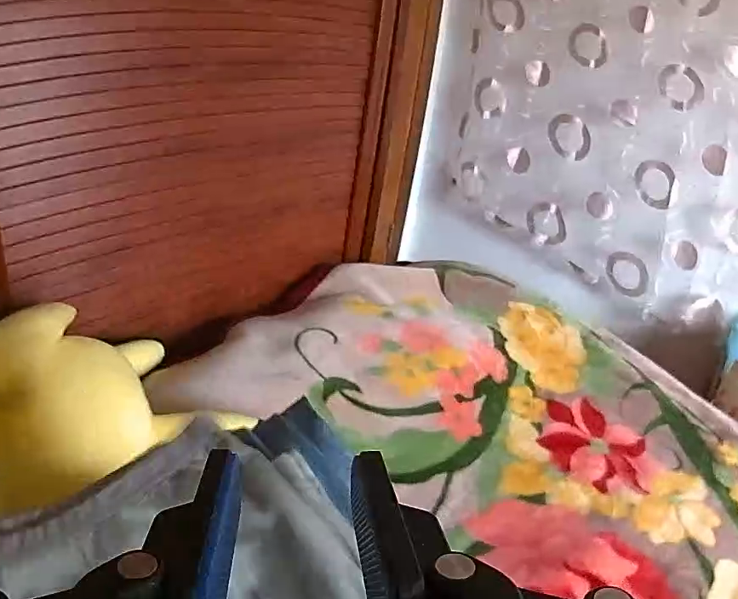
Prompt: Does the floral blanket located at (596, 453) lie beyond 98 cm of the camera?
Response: No.

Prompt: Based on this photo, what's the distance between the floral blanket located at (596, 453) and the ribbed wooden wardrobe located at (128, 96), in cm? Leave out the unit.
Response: 84.4

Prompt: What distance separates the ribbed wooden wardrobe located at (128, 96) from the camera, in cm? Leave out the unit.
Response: 63.5

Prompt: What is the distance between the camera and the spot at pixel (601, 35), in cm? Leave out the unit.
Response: 139.1

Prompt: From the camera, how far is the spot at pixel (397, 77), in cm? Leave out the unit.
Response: 104.1

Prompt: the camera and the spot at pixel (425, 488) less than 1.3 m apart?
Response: Yes.

